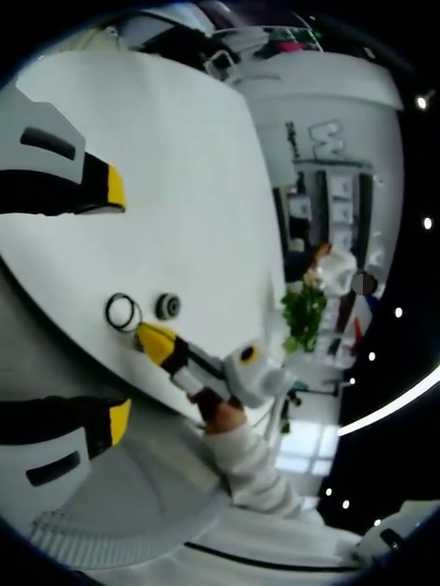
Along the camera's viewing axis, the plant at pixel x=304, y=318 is 85.6 cm out.
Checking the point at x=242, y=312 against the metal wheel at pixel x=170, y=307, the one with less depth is the metal wheel at pixel x=170, y=307.
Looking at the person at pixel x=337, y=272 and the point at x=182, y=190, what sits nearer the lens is the point at x=182, y=190.
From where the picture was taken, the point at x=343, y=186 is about 148.7 cm away.
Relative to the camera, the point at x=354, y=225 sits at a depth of 206.7 cm.
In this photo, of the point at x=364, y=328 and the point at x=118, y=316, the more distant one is the point at x=364, y=328.
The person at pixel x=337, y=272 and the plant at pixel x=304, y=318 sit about 100.5 cm from each other.
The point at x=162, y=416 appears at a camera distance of 31.1 cm.
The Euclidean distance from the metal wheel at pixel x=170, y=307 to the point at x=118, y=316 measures 8.3 cm.
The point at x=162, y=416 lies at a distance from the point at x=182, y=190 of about 42.3 cm.
